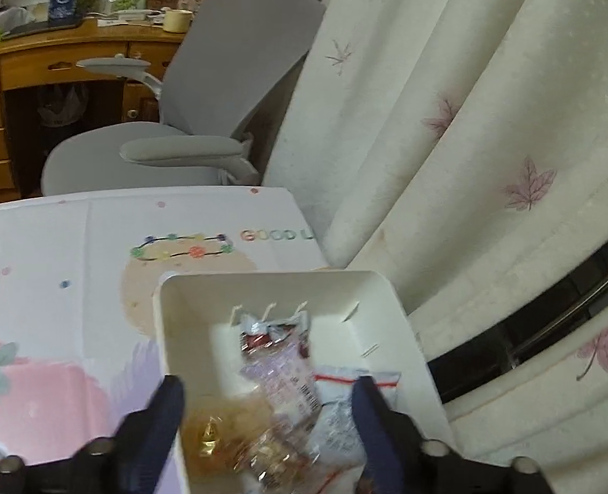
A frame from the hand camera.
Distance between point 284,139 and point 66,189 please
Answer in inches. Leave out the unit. 20.8
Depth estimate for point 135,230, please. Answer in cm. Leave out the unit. 39.1
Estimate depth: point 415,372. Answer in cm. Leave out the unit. 30.9
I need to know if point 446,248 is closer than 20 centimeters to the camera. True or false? False.
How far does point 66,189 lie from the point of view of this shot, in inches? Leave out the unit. 25.2
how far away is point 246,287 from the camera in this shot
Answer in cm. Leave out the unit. 31.1
